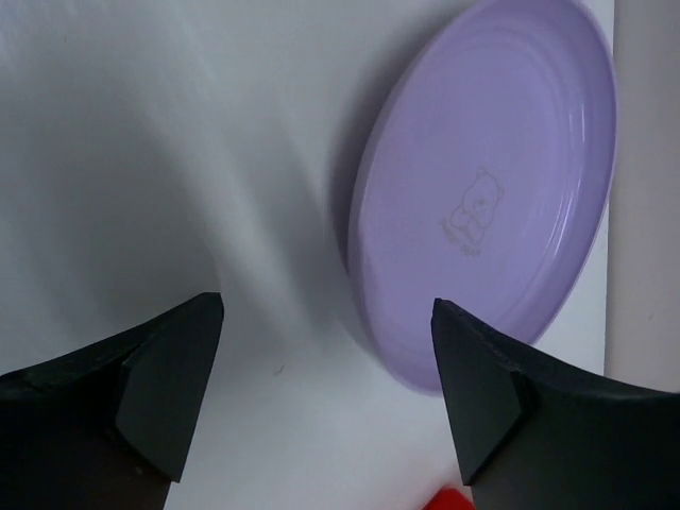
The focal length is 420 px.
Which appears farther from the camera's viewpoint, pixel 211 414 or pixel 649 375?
pixel 649 375

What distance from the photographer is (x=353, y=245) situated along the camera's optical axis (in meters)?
0.18

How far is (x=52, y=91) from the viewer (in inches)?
4.34

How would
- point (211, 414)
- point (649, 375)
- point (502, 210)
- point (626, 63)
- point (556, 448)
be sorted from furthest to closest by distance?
1. point (649, 375)
2. point (626, 63)
3. point (502, 210)
4. point (211, 414)
5. point (556, 448)

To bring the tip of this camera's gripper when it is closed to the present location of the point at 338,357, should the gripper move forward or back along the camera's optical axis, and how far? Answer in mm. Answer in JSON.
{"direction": "forward", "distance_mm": 53}

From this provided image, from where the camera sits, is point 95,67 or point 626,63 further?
point 626,63

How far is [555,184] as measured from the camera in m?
0.26

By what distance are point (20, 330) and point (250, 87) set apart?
0.10 m

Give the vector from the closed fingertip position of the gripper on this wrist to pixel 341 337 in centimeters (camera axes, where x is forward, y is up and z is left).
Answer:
(5.1, -2.1, -0.7)

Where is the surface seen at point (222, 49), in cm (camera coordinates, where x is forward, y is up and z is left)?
(13.2, 6.7, 3.7)

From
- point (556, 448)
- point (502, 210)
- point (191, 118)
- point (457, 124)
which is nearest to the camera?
point (556, 448)

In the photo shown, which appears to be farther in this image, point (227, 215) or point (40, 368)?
point (227, 215)

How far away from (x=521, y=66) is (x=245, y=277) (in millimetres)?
171

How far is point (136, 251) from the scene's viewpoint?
135 millimetres

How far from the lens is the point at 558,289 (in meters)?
0.27

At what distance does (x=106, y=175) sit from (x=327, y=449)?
0.554 feet

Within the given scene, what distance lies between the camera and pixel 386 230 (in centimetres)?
19.4

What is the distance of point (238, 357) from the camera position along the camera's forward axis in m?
0.17

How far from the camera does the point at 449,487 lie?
1.021 ft

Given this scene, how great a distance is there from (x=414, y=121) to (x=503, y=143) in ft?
0.22

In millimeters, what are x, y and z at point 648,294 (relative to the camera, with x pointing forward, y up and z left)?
(366, -32, -274)

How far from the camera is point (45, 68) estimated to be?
10.8 cm

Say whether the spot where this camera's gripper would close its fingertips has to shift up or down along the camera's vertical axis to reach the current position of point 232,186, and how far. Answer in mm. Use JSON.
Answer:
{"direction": "up", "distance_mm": 42}

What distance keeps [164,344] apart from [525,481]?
0.08 meters

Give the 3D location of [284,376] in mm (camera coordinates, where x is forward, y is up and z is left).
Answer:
(186, -53, 25)

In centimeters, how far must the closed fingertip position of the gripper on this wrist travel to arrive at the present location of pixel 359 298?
4.2

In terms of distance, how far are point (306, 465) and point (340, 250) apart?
0.11 meters
